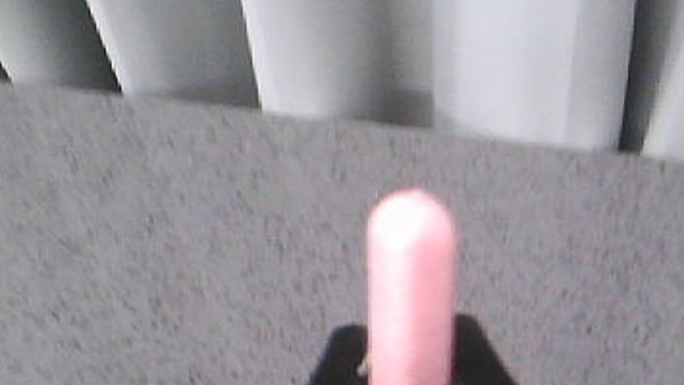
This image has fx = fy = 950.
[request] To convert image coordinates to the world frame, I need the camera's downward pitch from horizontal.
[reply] 50 degrees
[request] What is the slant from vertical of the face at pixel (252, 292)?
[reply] 90 degrees
